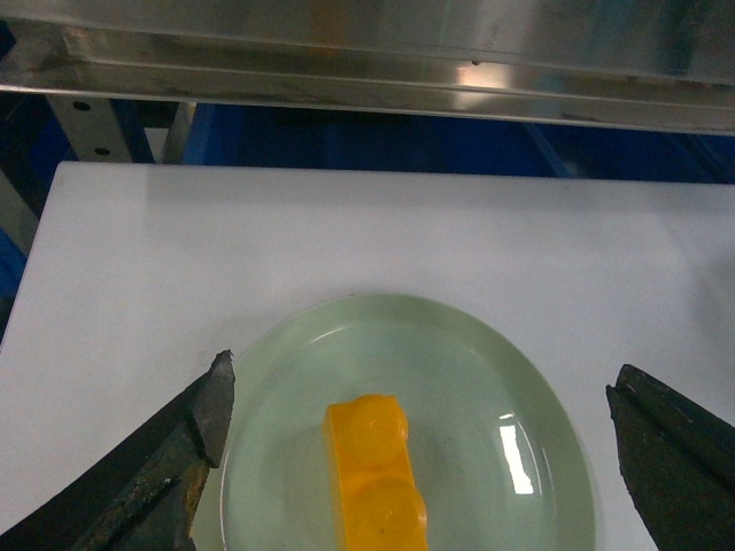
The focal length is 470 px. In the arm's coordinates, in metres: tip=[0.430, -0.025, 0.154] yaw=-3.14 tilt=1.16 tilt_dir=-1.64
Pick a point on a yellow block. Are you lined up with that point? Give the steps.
Yellow block: pixel (378, 479)
Spot straight below the gripper: (368, 481)
Gap right in the image ≈ 0.003 m
Gap up in the image ≈ 0.001 m
Image right, in the arm's axes = (cos(yaw), sin(yaw)) = (cos(-3.14), sin(-3.14)) = (-1.000, -0.002)
Image up, in the arm's axes = (-sin(yaw), cos(yaw)) = (0.002, -1.000)
Move = gap right * image right + gap up * image up = 0.003 * (-1.000, -0.002) + 0.001 * (0.002, -1.000) = (-0.003, -0.001) m
New position = tip + move = (0.430, -0.025) + (-0.003, -0.001) = (0.427, -0.026) m
Distance to move = sqrt((-0.003)^2 + (-0.001)^2) = 0.003 m
Lined up (within 0.02 m)? 0.003 < 0.02, so yes
